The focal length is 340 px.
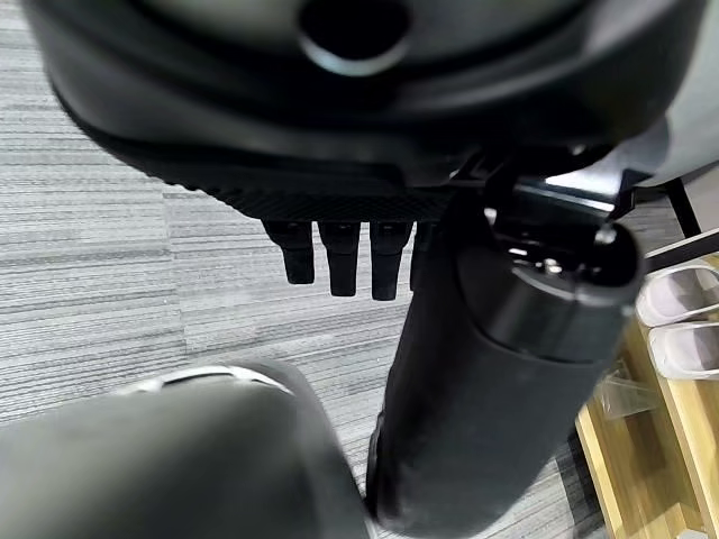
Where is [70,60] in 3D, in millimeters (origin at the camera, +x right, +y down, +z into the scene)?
(-40, -29, 44)

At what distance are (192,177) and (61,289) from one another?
2.009ft

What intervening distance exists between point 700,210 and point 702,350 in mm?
776

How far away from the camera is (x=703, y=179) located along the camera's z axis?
1046mm

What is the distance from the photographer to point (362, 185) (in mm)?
61

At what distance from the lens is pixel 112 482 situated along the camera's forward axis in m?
0.08

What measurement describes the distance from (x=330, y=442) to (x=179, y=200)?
0.61 metres

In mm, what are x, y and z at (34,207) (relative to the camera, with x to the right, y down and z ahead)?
(-517, -112, 512)

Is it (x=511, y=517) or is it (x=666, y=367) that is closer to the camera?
(x=666, y=367)

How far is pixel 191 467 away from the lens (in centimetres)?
8.5

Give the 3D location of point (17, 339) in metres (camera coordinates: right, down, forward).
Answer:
(-0.495, 0.080, 0.465)

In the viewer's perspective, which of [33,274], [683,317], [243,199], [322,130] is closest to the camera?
[322,130]

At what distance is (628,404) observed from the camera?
2.212ft

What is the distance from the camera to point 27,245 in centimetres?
49.7

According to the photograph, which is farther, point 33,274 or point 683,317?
point 683,317

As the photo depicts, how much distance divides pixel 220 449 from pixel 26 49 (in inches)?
33.14

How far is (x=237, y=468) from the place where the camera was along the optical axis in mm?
89

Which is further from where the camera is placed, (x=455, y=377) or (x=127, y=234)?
(x=127, y=234)

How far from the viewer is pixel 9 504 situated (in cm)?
7.1

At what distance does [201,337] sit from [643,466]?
868 mm

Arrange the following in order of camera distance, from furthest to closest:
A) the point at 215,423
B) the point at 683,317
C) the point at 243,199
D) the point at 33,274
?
the point at 683,317, the point at 33,274, the point at 215,423, the point at 243,199

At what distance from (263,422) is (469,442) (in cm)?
6.8

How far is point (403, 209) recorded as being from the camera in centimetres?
8.5
